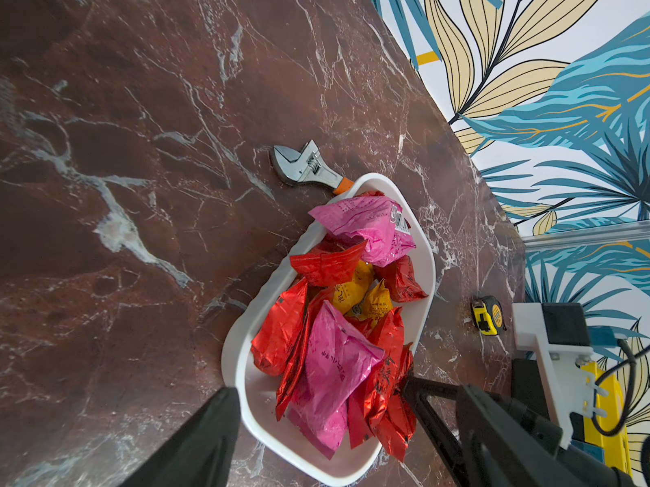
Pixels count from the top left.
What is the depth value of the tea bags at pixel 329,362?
18.7cm
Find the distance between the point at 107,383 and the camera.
18.5cm
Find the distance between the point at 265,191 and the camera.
26.9cm
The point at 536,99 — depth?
49.3cm
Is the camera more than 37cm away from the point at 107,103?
no
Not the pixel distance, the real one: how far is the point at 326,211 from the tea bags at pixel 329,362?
10.4cm
